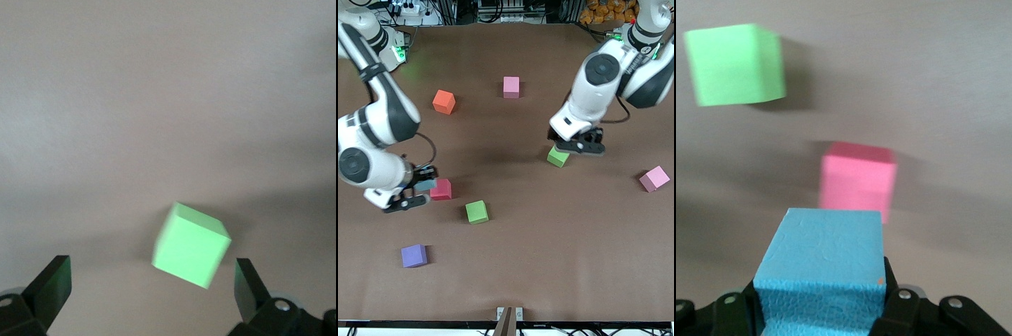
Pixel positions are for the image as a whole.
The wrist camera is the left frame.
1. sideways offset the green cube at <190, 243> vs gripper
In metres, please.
right 0.031m
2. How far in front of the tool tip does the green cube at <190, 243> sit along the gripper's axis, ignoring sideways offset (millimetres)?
approximately 119mm
